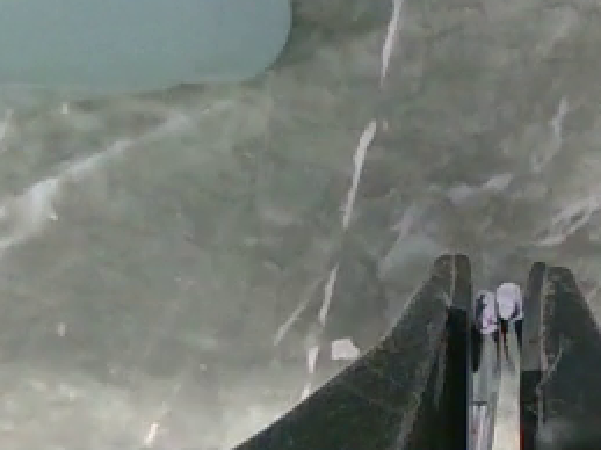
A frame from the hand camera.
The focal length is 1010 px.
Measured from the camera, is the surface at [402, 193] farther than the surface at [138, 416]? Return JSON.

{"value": false}

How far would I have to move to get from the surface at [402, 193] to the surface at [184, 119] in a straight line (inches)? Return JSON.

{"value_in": 3.0}

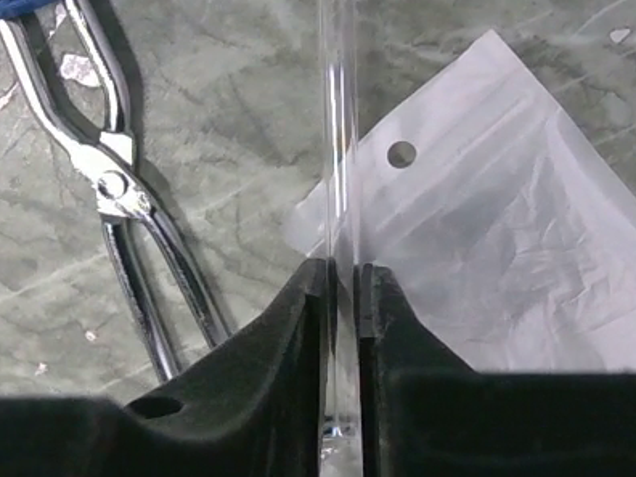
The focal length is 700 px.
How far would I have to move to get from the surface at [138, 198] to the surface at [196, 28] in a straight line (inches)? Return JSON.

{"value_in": 1.5}

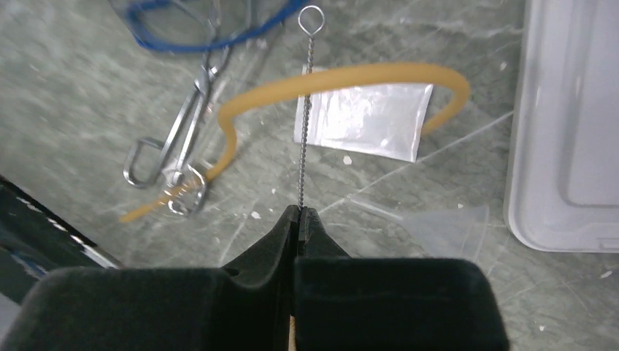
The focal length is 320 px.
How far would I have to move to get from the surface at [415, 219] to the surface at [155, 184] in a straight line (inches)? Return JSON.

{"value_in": 9.1}

